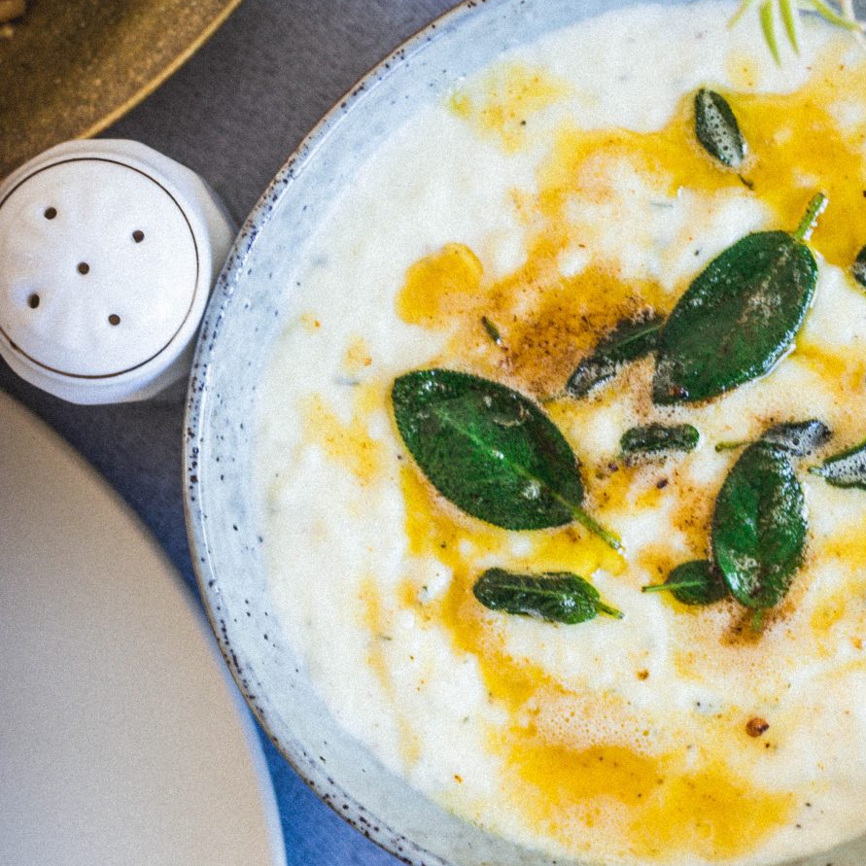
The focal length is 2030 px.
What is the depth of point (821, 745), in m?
0.371
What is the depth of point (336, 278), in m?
0.378
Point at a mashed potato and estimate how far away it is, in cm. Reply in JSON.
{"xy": [599, 254], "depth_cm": 37.4}
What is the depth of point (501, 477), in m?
0.366
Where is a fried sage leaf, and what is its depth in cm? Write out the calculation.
Position in the image: (490, 450)
Opposite edges: (394, 380), (617, 546)
Apparent size = sqrt((617 - 394)^2 + (546 - 380)^2) = 278 px
Physical size: about 5.1 cm
Depth = focal length * physical size / apparent size = 2030 * 5.1 / 278 = 37.2 cm
